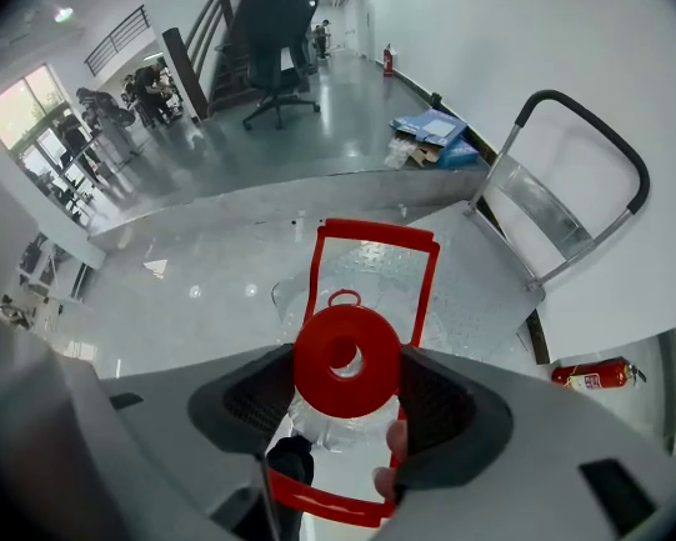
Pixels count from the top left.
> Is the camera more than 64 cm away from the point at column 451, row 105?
Yes.
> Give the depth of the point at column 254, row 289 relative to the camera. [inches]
I'd estimate 39.1 in.
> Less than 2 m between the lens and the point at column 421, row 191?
Yes.
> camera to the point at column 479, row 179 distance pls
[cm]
Maybe 88.6 cm.
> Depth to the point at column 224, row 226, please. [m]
Estimated at 1.186 m.
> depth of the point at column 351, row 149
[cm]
I'd say 98.8 cm.
